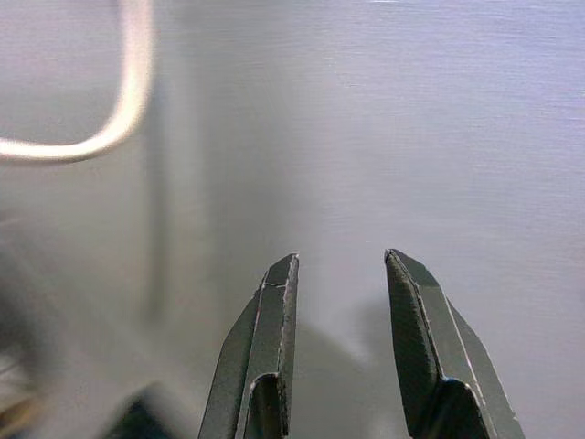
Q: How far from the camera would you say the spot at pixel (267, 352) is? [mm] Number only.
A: 74
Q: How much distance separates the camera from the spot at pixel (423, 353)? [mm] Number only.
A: 75
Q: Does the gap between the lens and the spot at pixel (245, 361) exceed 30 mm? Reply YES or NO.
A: YES
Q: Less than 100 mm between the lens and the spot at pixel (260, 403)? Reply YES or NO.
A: YES
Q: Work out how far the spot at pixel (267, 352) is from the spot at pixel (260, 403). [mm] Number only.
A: 9
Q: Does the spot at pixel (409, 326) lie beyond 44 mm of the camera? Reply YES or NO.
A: YES
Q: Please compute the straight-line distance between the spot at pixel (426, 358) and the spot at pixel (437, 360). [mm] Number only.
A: 3
